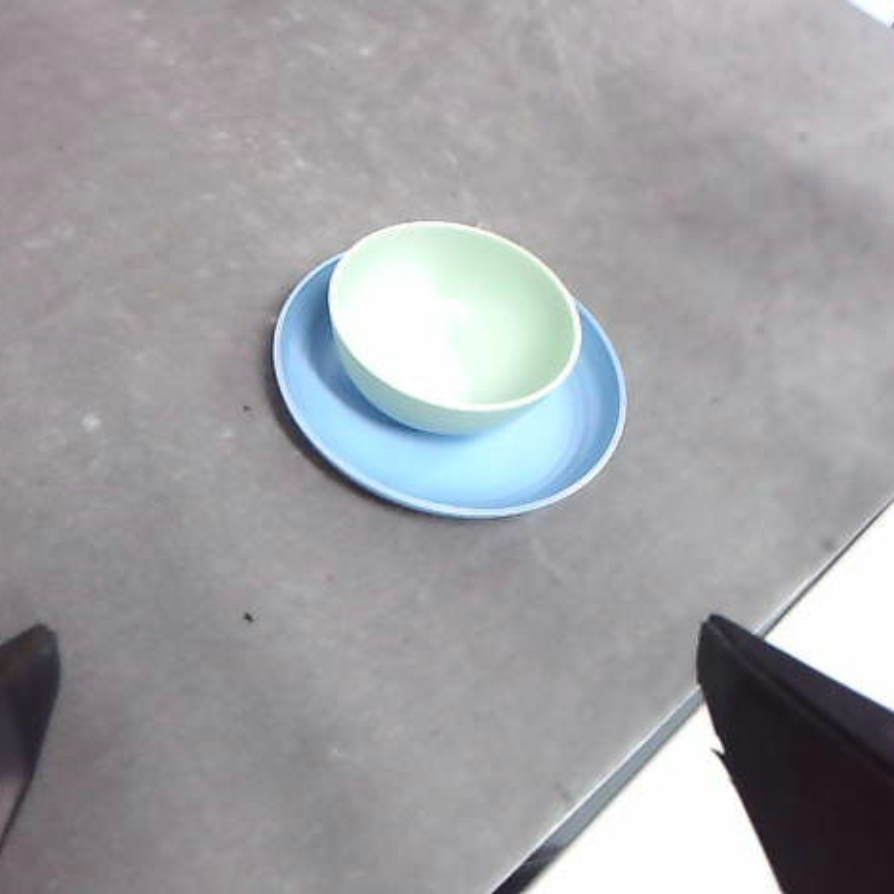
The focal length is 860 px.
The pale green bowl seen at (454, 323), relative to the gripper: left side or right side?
right
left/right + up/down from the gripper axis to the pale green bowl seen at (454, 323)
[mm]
right: 42, down: 46
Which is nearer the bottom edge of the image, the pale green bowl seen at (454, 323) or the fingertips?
the fingertips
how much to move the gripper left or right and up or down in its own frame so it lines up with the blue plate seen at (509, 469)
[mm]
right: 67, down: 108
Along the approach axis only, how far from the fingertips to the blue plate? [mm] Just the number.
323
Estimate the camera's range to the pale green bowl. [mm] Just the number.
516
